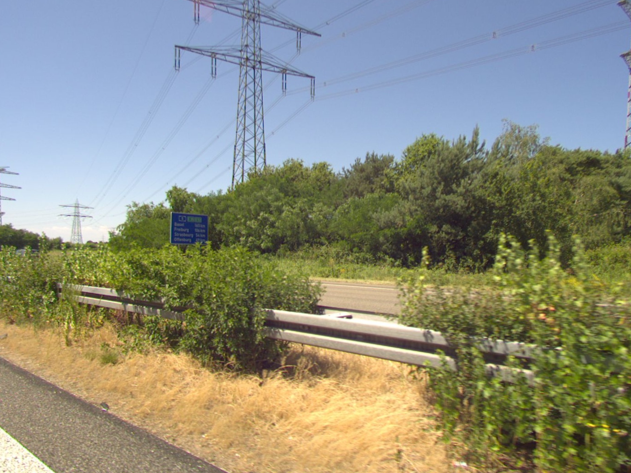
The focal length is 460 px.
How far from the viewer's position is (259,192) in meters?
47.2

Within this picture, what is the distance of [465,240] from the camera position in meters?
28.6

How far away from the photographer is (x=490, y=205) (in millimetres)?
26497

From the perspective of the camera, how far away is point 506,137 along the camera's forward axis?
3404 centimetres

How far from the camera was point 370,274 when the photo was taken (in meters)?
27.9

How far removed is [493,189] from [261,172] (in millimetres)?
34086

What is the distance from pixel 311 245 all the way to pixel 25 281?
28873 mm

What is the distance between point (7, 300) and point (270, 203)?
31.4 m

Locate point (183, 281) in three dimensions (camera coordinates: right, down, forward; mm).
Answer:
(-1820, 612, 6275)

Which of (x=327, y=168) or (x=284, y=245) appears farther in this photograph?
(x=327, y=168)

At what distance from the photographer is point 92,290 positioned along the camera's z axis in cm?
743

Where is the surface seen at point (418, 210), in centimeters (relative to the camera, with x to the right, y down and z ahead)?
(635, -157, 2851)

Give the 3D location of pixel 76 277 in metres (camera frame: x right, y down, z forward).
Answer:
(-4.23, 0.71, 7.99)

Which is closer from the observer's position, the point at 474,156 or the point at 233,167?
the point at 474,156

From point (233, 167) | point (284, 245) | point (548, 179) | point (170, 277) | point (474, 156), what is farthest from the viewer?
point (233, 167)

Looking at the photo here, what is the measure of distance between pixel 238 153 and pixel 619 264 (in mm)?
53131

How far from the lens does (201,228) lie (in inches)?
1676

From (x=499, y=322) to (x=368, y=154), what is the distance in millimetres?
44738

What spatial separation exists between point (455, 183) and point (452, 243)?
12.1ft

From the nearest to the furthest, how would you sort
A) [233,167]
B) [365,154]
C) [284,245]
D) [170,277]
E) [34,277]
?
[170,277] < [34,277] < [284,245] < [365,154] < [233,167]

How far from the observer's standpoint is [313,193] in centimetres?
5464

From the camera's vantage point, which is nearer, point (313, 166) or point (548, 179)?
point (548, 179)

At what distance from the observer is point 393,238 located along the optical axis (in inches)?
1152
